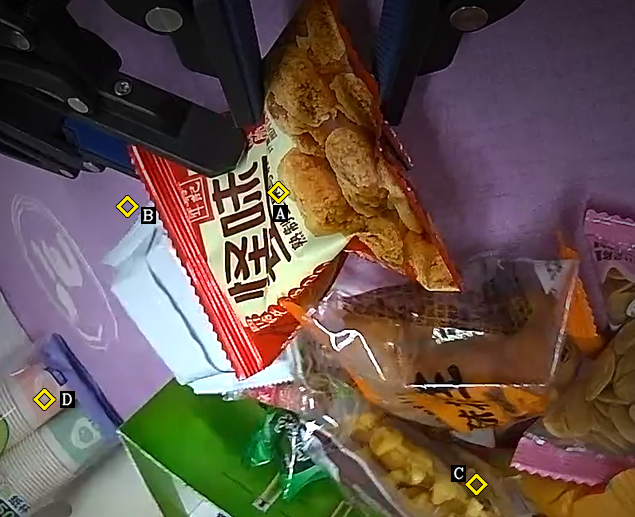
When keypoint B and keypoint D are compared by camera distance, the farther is keypoint D.
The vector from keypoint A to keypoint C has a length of 107 millimetres.
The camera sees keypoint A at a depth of 130 millimetres.
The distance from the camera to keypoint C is 137 millimetres.
